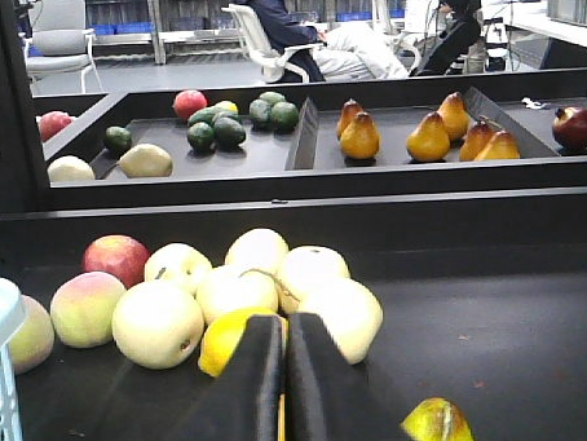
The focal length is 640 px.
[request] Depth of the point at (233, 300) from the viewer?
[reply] Roughly 0.622 m
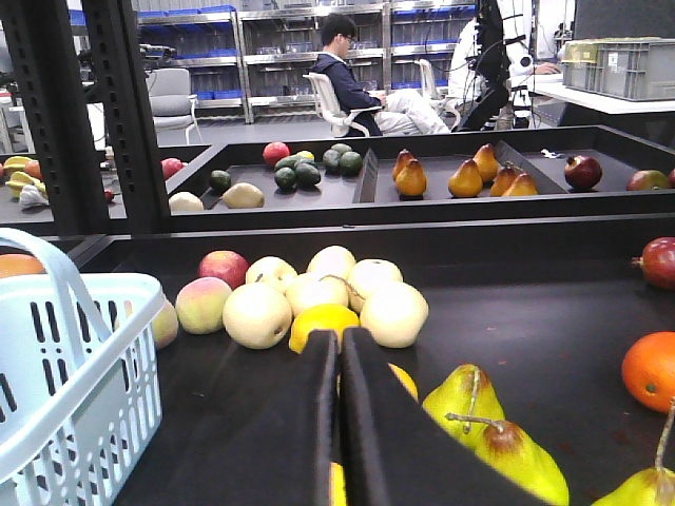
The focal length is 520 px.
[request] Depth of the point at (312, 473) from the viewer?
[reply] Roughly 0.064 m
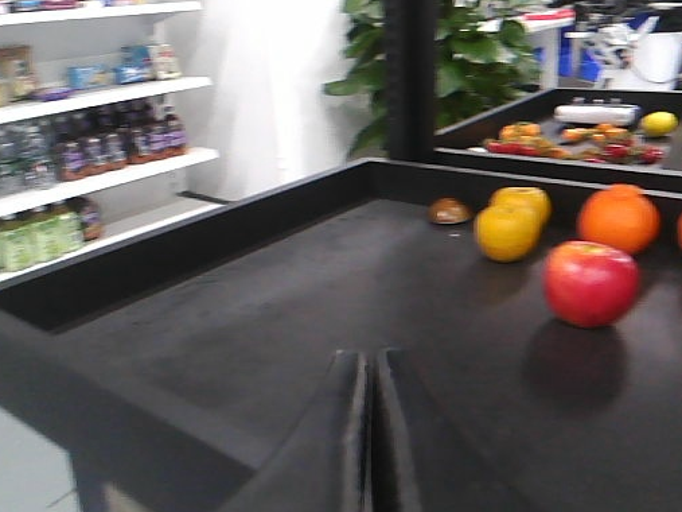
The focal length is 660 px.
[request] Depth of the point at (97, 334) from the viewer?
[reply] Roughly 0.817 m
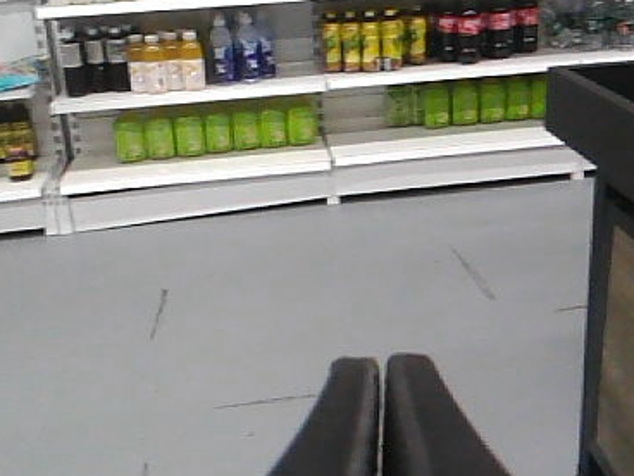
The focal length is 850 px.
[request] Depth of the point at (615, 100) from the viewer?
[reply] Roughly 1.051 m
